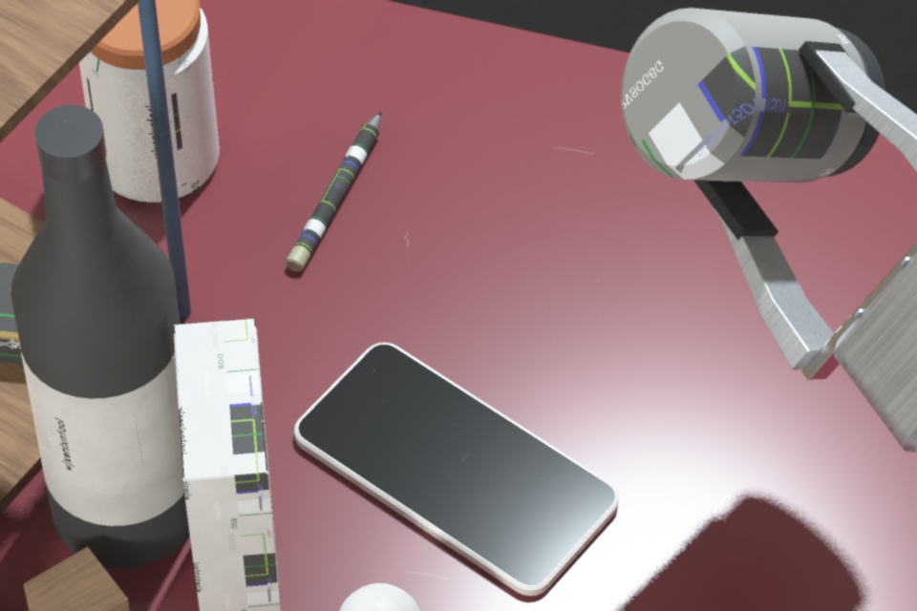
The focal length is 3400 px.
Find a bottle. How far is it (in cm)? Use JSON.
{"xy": [100, 357], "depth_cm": 155.8}
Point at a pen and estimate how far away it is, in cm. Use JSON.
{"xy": [333, 195], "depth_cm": 183.2}
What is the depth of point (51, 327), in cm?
155.2
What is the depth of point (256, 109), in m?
1.881
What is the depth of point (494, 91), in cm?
188.7
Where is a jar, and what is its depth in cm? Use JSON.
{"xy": [741, 98], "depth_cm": 150.0}
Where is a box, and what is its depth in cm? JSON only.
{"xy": [226, 466], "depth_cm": 152.6}
